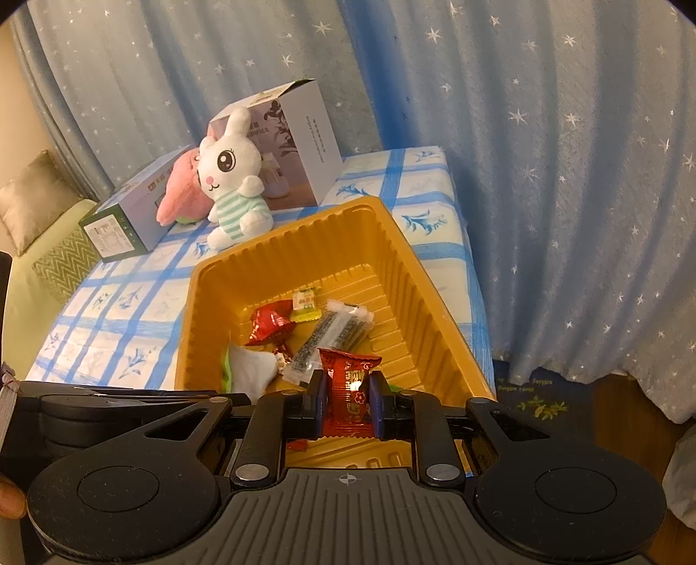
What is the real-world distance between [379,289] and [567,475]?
0.283 m

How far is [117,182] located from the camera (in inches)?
44.83

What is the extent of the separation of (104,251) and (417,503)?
0.802 meters

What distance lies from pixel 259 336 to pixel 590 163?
21.50 inches

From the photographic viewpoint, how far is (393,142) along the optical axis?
592 millimetres

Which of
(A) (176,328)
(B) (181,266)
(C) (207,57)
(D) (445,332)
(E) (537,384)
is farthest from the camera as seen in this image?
(E) (537,384)

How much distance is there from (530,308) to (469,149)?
16.92 inches

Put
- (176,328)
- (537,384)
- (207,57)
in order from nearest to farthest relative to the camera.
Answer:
(176,328), (207,57), (537,384)

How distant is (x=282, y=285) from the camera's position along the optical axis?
0.356 meters

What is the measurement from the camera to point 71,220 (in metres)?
1.072

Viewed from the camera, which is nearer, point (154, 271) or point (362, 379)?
point (362, 379)

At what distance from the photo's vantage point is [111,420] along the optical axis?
0.326ft

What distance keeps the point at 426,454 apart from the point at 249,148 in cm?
42.8

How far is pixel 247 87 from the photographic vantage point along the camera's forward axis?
0.627 meters

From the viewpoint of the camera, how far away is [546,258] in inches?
22.51

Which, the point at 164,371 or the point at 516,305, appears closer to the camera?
the point at 164,371

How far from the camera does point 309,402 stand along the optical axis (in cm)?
9.8

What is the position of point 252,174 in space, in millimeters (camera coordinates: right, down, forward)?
(-125, -170, 402)

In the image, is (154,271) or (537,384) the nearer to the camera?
(154,271)

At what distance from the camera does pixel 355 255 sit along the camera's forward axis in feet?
1.150

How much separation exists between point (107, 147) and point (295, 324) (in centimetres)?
136.7

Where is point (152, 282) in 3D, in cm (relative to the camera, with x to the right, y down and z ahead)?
(-33.0, -3.1, 48.5)

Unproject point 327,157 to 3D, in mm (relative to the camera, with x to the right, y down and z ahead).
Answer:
(-32, -238, 506)
